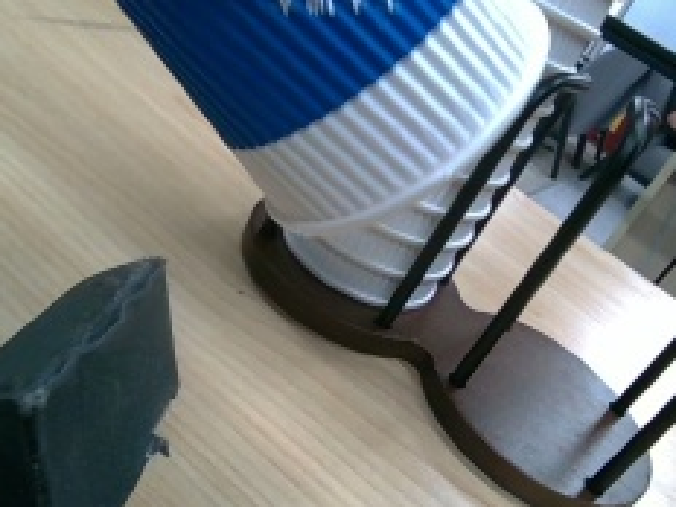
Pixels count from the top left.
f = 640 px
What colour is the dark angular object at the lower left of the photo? Black or dark grey
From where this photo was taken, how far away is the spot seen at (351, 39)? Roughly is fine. Estimated at 109 mm.
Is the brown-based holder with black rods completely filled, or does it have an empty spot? It has an empty spot
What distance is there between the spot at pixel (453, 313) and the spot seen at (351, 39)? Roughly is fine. Estimated: 199 mm.
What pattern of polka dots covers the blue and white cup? The blue and white cup has no polka dots; its surface is ribbed.
